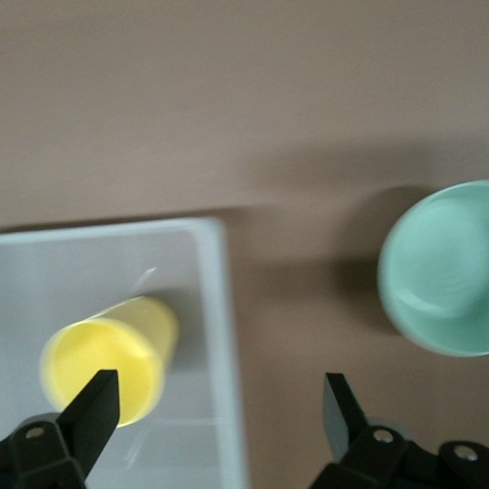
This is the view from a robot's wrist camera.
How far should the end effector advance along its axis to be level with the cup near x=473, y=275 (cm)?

14.8

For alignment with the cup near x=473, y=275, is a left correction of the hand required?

No

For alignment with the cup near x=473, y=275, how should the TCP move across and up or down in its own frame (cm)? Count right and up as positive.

(18.8, 2.8)

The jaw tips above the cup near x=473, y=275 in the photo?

No

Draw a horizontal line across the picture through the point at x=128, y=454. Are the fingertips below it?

No

